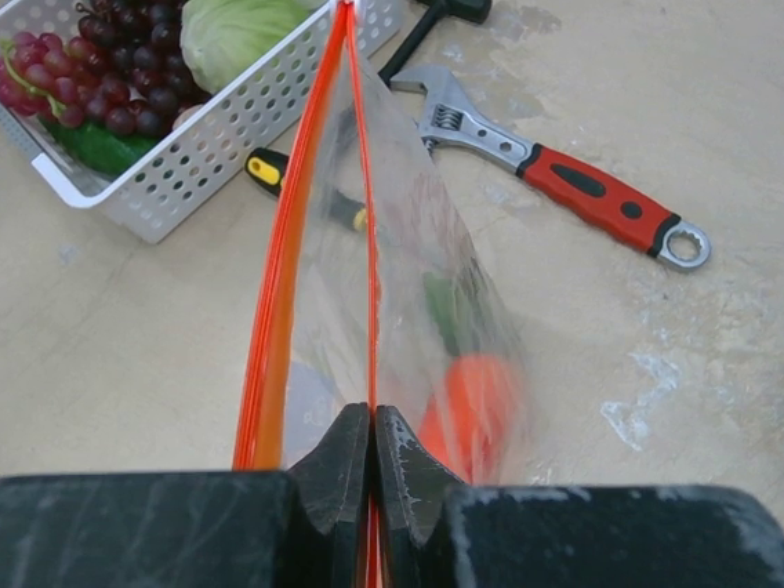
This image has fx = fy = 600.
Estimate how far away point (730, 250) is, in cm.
38.7
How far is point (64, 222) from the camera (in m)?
0.474
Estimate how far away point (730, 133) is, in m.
0.419
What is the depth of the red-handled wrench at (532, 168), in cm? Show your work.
True span ≈ 25.5 cm
Opposite edges: (392, 79), (692, 269)
Apparent span = √((692 - 392)² + (269 - 79)²) = 355 px
Distance from the camera = focal length · true span / apparent span = 600 · 25.5 / 355 = 43.1 cm
